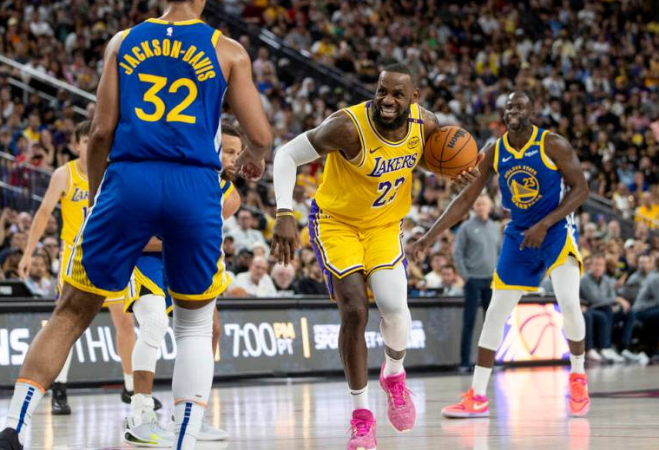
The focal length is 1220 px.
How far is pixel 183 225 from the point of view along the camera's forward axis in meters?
5.01

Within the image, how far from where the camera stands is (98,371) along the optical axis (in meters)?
12.7

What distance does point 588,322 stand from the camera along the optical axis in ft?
57.1

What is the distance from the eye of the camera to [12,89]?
19.0 meters

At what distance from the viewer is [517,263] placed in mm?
9124

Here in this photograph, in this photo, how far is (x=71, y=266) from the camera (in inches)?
199

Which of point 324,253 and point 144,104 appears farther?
point 324,253

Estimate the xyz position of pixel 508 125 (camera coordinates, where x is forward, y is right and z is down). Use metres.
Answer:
(9.12, 1.33, -0.74)

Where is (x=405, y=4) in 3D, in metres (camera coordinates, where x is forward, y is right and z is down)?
(28.48, 1.76, -5.14)

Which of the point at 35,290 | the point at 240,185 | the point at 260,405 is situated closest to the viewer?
the point at 260,405

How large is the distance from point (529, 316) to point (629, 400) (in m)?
6.40

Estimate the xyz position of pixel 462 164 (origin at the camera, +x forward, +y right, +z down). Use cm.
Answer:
(712, 77, -35)

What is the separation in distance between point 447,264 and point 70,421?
31.3 ft

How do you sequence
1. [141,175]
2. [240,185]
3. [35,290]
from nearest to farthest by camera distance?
[141,175]
[35,290]
[240,185]

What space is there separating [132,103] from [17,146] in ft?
41.7

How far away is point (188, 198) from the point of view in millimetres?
5003

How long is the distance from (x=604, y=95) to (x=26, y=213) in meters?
15.8

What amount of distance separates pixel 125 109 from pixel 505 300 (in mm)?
4704

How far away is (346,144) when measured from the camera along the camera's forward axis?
692 cm

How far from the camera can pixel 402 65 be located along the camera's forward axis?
7028 mm

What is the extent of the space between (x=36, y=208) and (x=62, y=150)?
4.72ft

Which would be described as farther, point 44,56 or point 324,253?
point 44,56

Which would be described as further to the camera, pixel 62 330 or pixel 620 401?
pixel 620 401
